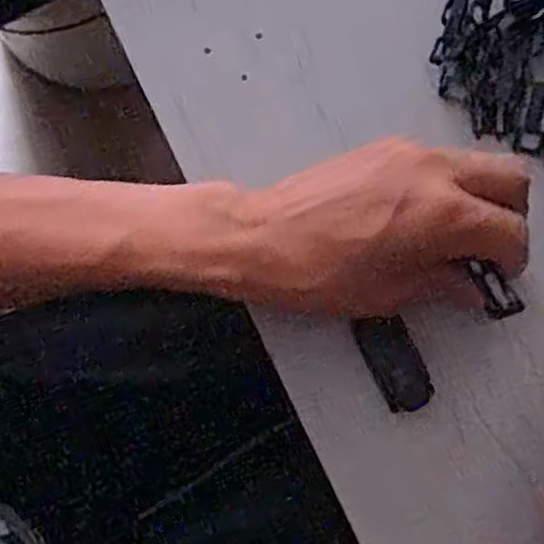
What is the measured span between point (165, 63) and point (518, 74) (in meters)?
0.30

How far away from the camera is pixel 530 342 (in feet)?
1.10

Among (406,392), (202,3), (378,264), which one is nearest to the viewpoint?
(378,264)

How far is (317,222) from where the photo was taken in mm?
280

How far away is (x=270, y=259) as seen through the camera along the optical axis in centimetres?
28.5

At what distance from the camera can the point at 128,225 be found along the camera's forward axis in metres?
0.30

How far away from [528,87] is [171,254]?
19.5cm

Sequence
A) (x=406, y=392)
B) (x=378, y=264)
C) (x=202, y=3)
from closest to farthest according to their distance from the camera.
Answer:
(x=378, y=264)
(x=406, y=392)
(x=202, y=3)

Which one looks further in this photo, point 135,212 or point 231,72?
point 231,72

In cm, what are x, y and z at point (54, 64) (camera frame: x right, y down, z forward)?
(-26.4, -25.2, 88.2)

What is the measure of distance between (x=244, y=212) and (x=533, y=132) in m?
0.16

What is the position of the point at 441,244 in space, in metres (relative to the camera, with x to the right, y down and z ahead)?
(0.064, -0.010, 0.272)

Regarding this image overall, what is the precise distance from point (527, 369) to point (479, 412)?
0.03 meters

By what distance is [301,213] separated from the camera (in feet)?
0.93

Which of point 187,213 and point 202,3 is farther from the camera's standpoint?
point 202,3

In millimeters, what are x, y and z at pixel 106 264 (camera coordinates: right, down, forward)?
(-66, -3, 294)

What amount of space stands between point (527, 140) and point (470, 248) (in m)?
0.10

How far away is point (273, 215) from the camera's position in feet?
0.94

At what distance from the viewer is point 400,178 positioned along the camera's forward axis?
0.27 metres

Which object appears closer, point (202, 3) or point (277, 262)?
point (277, 262)

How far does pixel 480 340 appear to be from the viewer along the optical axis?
1.097ft

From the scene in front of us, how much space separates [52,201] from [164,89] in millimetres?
285

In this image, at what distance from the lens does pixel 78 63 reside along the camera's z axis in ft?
2.90
